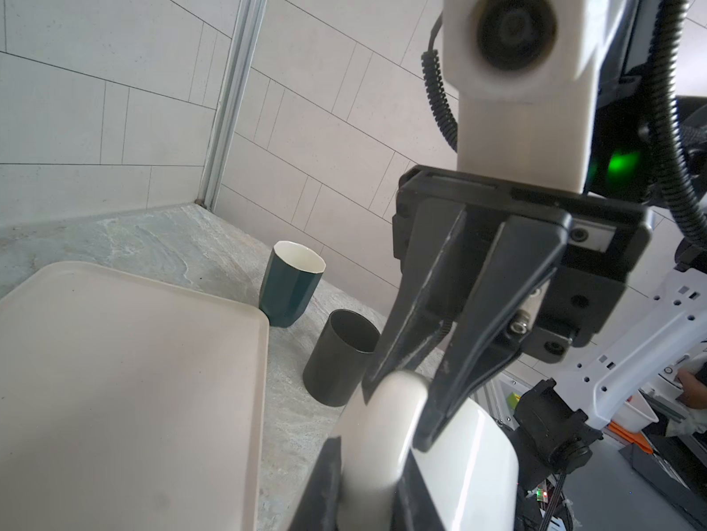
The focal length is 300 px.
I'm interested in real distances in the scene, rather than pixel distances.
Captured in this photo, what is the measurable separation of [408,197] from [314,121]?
59.0cm

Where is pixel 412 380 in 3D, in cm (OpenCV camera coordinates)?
(1.8, 3.4, 9.0)

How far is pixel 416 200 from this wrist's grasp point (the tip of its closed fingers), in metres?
0.10

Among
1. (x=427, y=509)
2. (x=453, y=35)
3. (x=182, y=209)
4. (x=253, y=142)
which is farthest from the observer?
(x=253, y=142)

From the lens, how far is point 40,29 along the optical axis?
1.246 feet

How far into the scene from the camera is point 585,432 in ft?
1.15

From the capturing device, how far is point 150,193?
615mm

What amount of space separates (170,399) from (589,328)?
360mm

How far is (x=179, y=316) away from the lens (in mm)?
402

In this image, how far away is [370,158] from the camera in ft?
2.16

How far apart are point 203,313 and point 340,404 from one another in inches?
8.95

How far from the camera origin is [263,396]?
1.158 feet

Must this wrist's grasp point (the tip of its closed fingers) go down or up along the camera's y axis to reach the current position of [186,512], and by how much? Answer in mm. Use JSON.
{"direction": "down", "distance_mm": 134}

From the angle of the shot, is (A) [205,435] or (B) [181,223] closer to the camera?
(A) [205,435]

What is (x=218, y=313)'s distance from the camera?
439mm

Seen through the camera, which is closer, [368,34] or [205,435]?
[205,435]

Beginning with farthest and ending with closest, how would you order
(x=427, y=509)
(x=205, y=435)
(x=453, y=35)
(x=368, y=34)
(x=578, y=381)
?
1. (x=368, y=34)
2. (x=578, y=381)
3. (x=205, y=435)
4. (x=453, y=35)
5. (x=427, y=509)

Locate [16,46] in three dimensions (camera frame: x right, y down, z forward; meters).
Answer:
(-0.390, -0.238, 0.367)

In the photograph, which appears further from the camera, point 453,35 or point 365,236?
point 365,236

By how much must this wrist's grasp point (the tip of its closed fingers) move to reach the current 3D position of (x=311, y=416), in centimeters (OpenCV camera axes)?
(-5.6, 12.2, 27.1)

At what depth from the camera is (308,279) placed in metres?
0.43

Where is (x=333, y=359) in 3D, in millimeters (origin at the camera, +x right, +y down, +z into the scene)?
(-25, 113, 373)

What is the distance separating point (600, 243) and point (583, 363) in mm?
340

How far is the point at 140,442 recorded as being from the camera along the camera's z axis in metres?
0.26

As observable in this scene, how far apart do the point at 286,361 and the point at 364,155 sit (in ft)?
1.45

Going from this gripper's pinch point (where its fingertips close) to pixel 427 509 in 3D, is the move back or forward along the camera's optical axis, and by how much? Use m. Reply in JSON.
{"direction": "back", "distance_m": 0.032}
